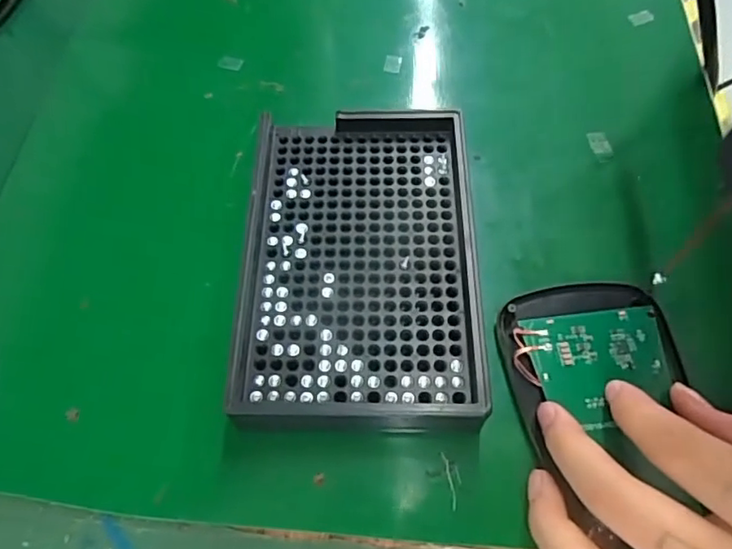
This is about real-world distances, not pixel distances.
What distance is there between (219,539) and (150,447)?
0.04 meters

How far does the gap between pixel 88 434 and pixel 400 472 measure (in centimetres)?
11.9

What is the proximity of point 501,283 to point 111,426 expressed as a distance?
0.542 ft

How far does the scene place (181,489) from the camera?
20.1cm

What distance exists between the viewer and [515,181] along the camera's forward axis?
0.873 ft

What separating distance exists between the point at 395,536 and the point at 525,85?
0.742ft

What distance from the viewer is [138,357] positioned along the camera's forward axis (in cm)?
23.6

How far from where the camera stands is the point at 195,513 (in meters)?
0.20

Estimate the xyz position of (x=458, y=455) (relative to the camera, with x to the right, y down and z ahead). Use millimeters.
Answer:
(33, 65, 205)

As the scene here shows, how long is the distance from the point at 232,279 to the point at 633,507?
170 mm

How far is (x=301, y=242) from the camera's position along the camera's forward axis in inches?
9.19

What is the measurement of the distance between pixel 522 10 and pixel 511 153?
106 millimetres

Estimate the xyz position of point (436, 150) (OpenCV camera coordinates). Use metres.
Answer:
(0.032, -0.056, 0.255)

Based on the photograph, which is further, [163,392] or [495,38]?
[495,38]

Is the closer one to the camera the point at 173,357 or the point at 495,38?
the point at 173,357

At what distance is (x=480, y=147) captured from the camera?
27.5 centimetres

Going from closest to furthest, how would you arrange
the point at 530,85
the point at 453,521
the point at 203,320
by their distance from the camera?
the point at 453,521 → the point at 203,320 → the point at 530,85

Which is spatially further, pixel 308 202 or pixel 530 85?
pixel 530 85

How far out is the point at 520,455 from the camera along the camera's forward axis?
0.666ft

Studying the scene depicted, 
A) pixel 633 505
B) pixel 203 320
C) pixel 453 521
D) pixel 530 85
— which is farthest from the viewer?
pixel 530 85

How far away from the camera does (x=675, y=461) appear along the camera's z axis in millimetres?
167

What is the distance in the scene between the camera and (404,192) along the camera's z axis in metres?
0.24

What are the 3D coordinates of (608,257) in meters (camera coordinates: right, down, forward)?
(0.102, -0.007, 0.241)
